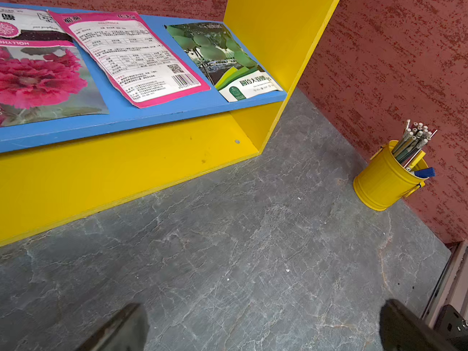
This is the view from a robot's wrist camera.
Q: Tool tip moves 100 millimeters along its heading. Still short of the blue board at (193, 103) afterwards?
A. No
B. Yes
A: B
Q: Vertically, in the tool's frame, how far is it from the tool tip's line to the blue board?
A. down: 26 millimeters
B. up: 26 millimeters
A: B
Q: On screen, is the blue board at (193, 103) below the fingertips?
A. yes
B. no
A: B
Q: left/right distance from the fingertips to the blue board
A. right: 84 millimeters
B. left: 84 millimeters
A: B
